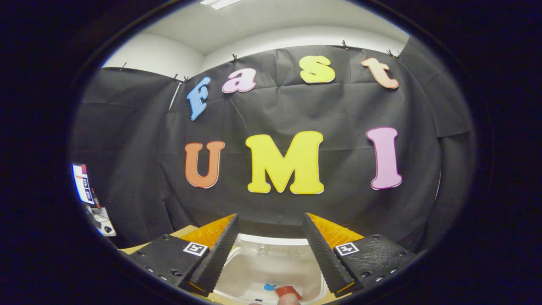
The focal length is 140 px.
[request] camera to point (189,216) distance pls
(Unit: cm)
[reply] About 71.9cm from the camera.
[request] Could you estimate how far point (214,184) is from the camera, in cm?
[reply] About 67.0cm from the camera.
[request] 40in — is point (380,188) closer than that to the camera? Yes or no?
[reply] Yes.
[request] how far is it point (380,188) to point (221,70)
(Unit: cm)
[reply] Roughly 123.4cm in a straight line.
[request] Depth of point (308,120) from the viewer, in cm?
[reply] Close to 55.9cm.
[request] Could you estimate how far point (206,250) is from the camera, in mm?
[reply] 61mm.
